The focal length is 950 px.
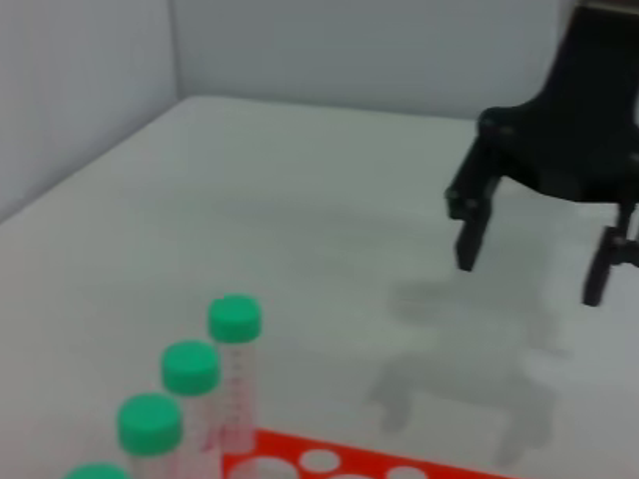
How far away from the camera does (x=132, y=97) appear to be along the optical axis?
0.91 m

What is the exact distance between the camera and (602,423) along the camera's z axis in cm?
50.2

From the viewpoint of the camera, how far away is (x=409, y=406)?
1.681ft

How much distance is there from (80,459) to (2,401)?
0.07 metres

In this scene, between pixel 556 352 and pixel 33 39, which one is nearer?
pixel 556 352

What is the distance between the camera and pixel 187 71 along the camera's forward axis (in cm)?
101.1

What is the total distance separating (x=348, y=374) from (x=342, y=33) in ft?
1.64

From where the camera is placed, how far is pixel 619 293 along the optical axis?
2.072ft

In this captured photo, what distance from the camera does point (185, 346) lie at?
33.8 cm

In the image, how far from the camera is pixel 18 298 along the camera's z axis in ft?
2.01

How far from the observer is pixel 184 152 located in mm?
857

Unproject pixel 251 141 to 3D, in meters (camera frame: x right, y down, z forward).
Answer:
(-0.063, -0.091, 0.890)

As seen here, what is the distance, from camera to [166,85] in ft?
3.23

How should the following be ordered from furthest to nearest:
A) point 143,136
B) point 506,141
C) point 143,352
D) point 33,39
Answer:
point 143,136, point 33,39, point 143,352, point 506,141

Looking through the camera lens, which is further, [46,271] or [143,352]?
[46,271]

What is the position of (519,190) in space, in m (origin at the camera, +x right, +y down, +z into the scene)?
(0.164, -0.040, 0.788)

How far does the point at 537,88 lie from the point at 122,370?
0.55 meters

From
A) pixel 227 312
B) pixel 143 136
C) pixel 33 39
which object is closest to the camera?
pixel 227 312

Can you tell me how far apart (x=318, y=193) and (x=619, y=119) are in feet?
1.20

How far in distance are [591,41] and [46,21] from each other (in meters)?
0.46

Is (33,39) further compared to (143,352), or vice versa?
(33,39)

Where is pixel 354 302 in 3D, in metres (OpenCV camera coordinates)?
(0.023, 0.041, 0.615)

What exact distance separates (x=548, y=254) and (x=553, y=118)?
0.25m
